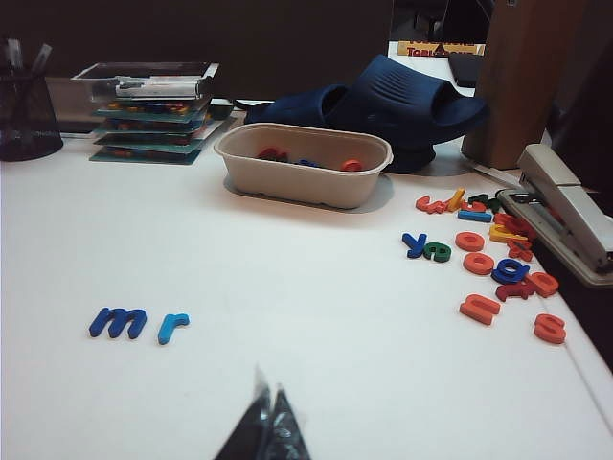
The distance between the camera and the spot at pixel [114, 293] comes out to 33.4 cm.
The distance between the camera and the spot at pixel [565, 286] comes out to 35.1 cm.
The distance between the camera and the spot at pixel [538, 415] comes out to 25.2 cm.
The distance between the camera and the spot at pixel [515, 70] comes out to 47.5 cm.
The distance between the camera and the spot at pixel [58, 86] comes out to 69.3 cm.
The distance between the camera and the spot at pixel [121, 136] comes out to 56.0 cm.
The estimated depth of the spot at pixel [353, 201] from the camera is 44.2 cm.
